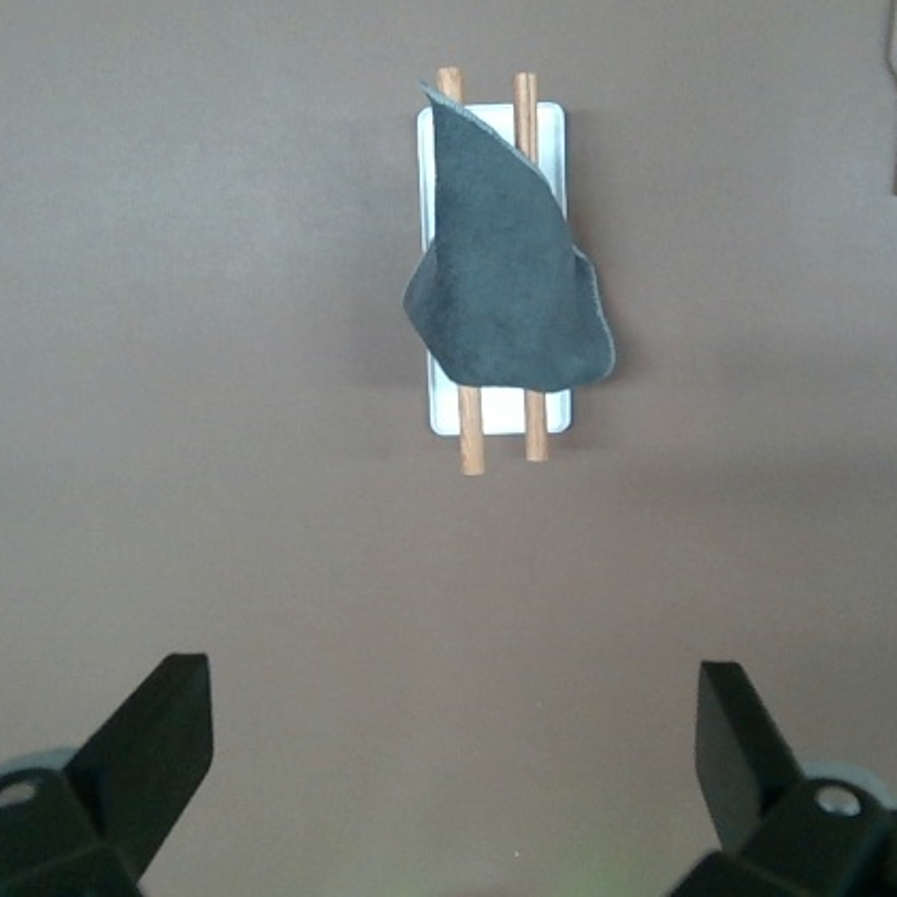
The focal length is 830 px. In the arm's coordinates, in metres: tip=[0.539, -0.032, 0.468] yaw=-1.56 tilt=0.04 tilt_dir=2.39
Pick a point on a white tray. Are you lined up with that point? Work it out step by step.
White tray: at (506, 416)
Spot straight below the gripper: (513, 407)
Offset right in the picture: about -0.006 m
Offset up in the picture: about -0.007 m
Picture right, in the arm's axes = (cos(yaw), sin(yaw)) = (cos(-1.56), sin(-1.56)) = (0.011, -1.000)
Picture up, in the arm's axes = (-sin(yaw), cos(yaw)) = (1.000, 0.011)
Move = offset right * picture right + offset up * picture up = -0.006 * (0.011, -1.000) + (-0.007) * (1.000, 0.011) = (-0.007, 0.006) m
New position = tip + move = (0.539, -0.032) + (-0.007, 0.006) = (0.532, -0.026) m
Length of the move = sqrt((-0.007)^2 + 0.006^2) = 0.009 m
Lined up (within 0.02 m)? 0.009 < 0.02, so yes
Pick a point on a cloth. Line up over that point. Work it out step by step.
Cloth: at (499, 299)
Spot straight below the gripper: (513, 407)
Offset right in the picture: about -0.004 m
Offset up in the picture: about 0.079 m
Picture right, in the arm's axes = (cos(yaw), sin(yaw)) = (cos(-1.56), sin(-1.56)) = (0.011, -1.000)
Picture up, in the arm's axes = (-sin(yaw), cos(yaw)) = (1.000, 0.011)
Move = offset right * picture right + offset up * picture up = -0.004 * (0.011, -1.000) + 0.079 * (1.000, 0.011) = (0.079, 0.005) m
New position = tip + move = (0.539, -0.032) + (0.079, 0.005) = (0.618, -0.027) m
Length of the move = sqrt(0.079^2 + 0.005^2) = 0.079 m
Lined up to begin with (within 0.02 m)? 0.079 >= 0.02, so no
